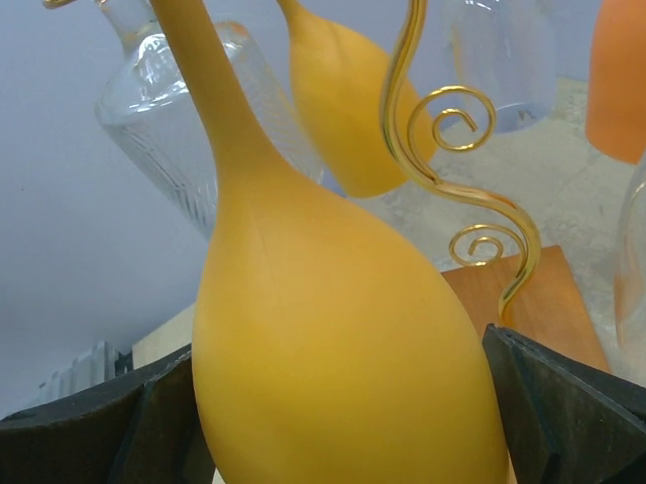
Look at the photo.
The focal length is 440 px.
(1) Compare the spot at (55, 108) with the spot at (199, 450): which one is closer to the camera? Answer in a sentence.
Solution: Looking at the spot at (55, 108) and the spot at (199, 450), what sits nearer the lens is the spot at (199, 450).
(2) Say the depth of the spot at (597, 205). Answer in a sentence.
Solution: The range from the camera to the spot at (597, 205) is 41.3 centimetres.
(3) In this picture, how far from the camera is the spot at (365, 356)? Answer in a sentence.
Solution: Along the camera's viewing axis, the spot at (365, 356) is 8.4 centimetres out.
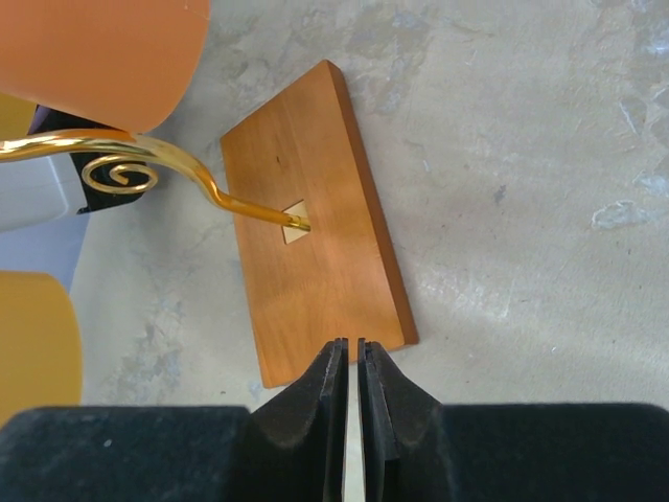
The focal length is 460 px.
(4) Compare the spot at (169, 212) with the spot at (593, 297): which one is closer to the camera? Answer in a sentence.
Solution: Looking at the spot at (169, 212) and the spot at (593, 297), what sits nearer the lens is the spot at (593, 297).
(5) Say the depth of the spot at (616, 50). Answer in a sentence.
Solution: The range from the camera to the spot at (616, 50) is 23.3 centimetres.
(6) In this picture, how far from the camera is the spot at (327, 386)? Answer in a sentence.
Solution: Along the camera's viewing axis, the spot at (327, 386) is 9.8 centimetres out.
